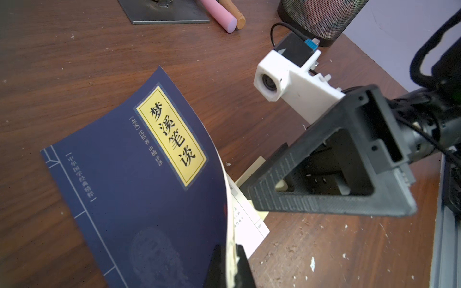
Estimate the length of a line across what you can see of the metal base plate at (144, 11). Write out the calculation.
Physical size ≈ 13.6 cm
Opposite edges: (125, 12), (203, 12)
Size in the image = 203 - 125 = 78 px
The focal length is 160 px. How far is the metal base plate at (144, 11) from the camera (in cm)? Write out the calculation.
Depth = focal length * physical size / size in the image = 160 * 13.6 / 78 = 27.9 cm
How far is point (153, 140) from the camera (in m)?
0.157
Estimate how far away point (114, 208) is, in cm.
13.3
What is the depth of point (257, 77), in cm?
15.1
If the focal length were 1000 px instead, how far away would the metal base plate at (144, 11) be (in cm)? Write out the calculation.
Depth = focal length * physical size / size in the image = 1000 * 13.6 / 78 = 174.4 cm
